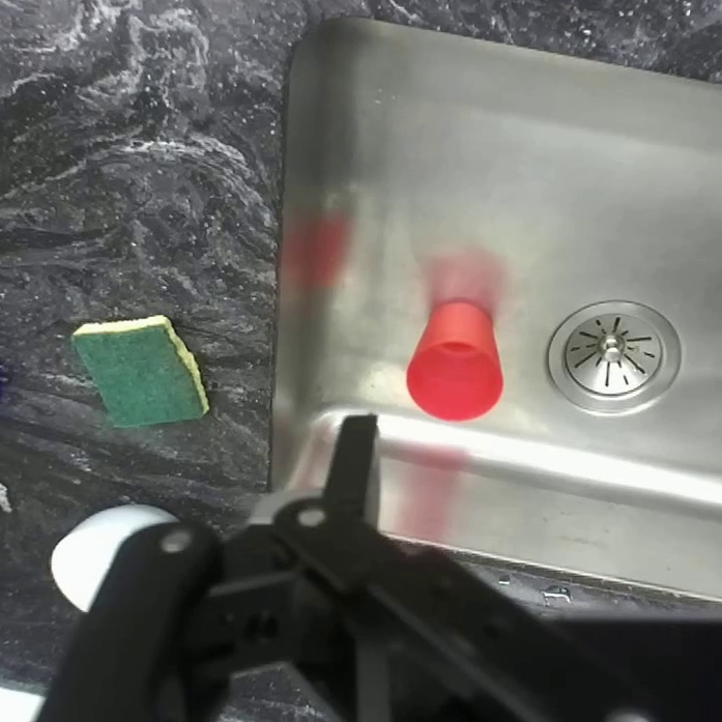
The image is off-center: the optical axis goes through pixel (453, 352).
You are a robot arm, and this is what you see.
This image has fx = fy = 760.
Operator: Output the position of the green sponge relative to the camera: x, y, z in millimeters, axes x right, y up, z backward.
Robot: (-213, -6, -522)
Operator: Taking the camera as the origin, where is the red cup? Express it as x, y, z in millimeters along x right, y up, z backward.
Robot: (5, -23, -601)
